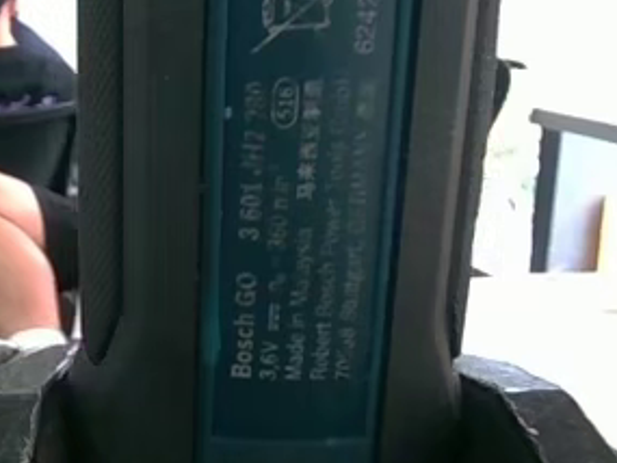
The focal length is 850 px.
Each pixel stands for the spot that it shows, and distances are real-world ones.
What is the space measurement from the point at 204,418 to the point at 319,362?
0.034ft

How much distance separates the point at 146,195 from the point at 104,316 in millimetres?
12

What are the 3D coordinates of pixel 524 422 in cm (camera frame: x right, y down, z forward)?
(1.8, 1.6, 7.3)

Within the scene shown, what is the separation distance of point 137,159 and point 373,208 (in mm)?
19

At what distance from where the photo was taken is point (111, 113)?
6.6 centimetres

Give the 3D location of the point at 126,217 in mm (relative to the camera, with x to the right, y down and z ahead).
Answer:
(-15, -1, 67)

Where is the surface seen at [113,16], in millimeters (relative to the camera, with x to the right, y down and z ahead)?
(-15, -16, 64)

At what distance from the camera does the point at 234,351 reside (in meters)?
0.067

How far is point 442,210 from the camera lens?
0.228 feet

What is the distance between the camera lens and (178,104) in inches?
2.51

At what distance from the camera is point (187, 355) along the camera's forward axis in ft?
0.222

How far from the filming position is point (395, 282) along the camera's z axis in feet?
0.228

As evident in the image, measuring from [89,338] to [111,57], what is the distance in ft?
0.079

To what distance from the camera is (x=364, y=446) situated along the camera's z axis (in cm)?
7.2

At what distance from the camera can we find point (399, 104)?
66 millimetres

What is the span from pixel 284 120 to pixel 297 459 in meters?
0.028

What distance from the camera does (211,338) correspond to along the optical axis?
0.067m
